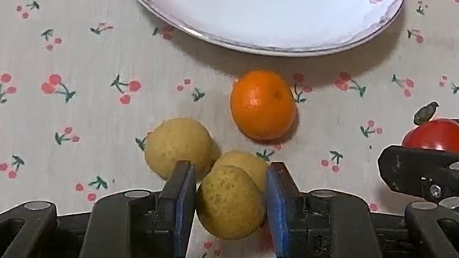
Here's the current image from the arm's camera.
Were both items moved onto the same ray from the camera without changing their distances, which would be the occluder, the yellow-brown round fruit at (230, 202) or the orange at (263, 105)?
A. the yellow-brown round fruit B. the orange
Answer:
A.
In a re-render with exponential distance fog, which would show weaker contrast, the orange at (263, 105) or the yellow-brown round fruit at (230, 202)?
A. the orange B. the yellow-brown round fruit
Answer:
A.
